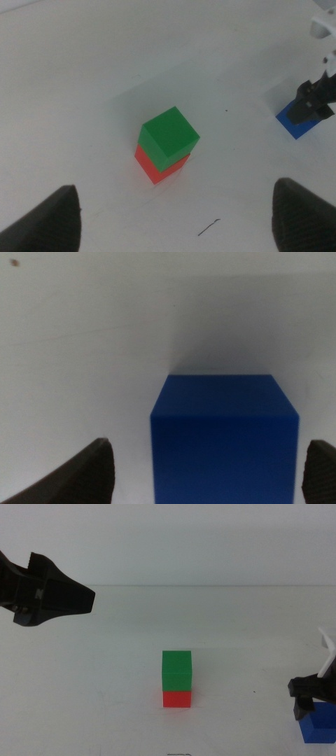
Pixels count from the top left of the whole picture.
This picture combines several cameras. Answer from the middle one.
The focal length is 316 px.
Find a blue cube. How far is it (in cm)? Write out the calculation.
Position in the image: (223, 435)
Edges: (151, 439), (297, 439)
Size in pixels = 297 - 151 = 146 px
Actual size ≈ 5.5 cm
Depth = focal length × actual size / size in pixels = 316 × 5.5 / 146 = 11.9 cm
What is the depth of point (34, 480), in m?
0.198
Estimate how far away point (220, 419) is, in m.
0.114
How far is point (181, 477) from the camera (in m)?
0.121
